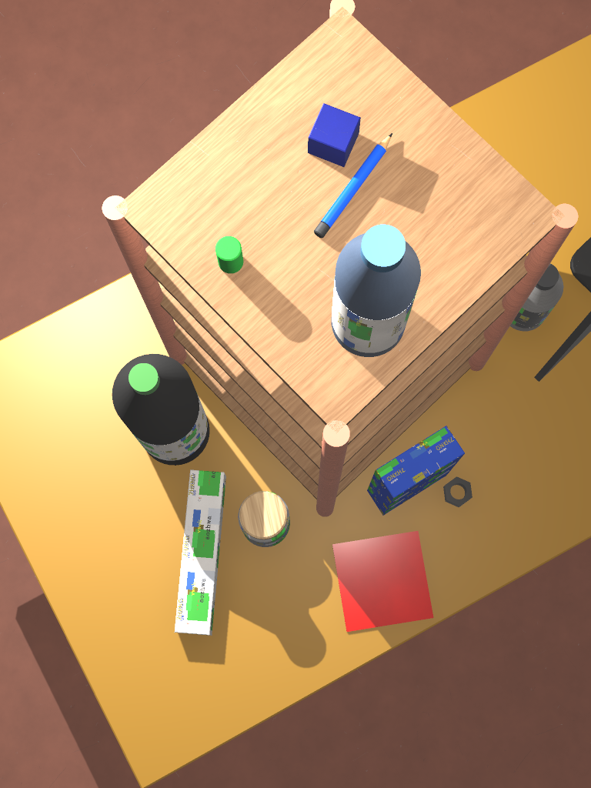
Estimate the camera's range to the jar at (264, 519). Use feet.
4.6
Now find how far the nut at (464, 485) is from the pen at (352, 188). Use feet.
1.9
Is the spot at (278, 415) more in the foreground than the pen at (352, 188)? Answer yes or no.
No
